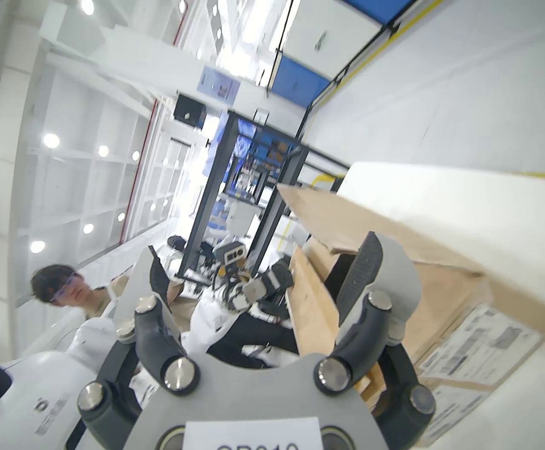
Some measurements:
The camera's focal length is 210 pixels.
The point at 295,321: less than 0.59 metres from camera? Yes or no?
yes
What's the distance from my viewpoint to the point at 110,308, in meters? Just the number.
0.942
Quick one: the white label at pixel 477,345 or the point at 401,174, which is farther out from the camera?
point at 401,174
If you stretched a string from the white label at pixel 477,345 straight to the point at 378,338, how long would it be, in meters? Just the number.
0.186
